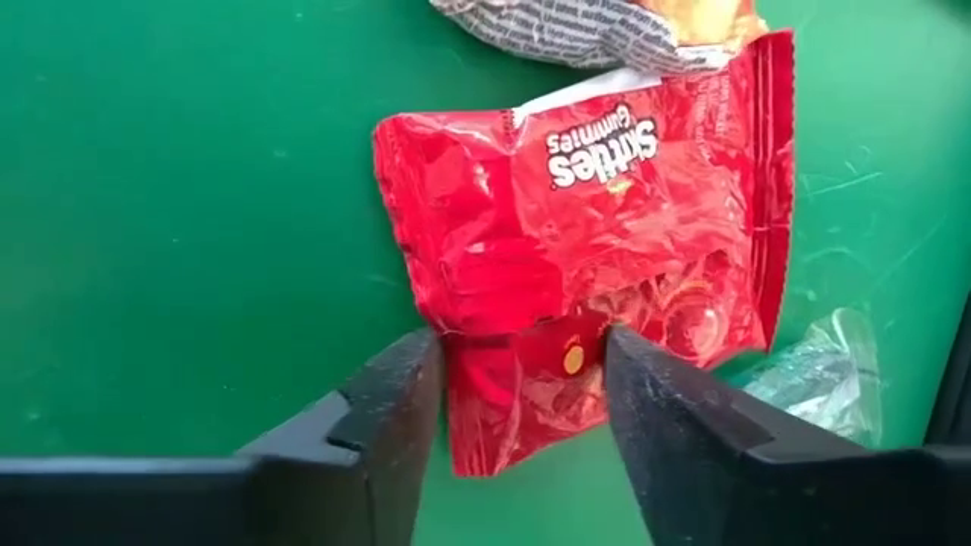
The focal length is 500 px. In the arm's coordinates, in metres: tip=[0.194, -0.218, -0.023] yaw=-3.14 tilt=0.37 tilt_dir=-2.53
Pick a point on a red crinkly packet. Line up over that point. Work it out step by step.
Red crinkly packet: at (590, 260)
Where the gripper would land: (529, 353)
Error right in the image ≈ 0.004 m
Error up in the image ≈ 0.023 m
Image right, in the arm's axes = (cos(yaw), sin(yaw)) = (cos(-3.14), sin(-3.14)) = (-1.000, -0.002)
Image up, in the arm's axes = (-sin(yaw), cos(yaw)) = (0.002, -1.000)
Move = error right × image right + error up × image up = 0.004 × (-1.000, -0.002) + 0.023 × (0.002, -1.000) = (-0.004, -0.023) m
New position = tip + move = (0.194, -0.218) + (-0.004, -0.023) = (0.190, -0.241) m
Length of the move = √((-0.004)² + (-0.023)²) = 0.023 m
Lined up to begin with (within 0.02 m)? 0.023 ≥ 0.02, so no
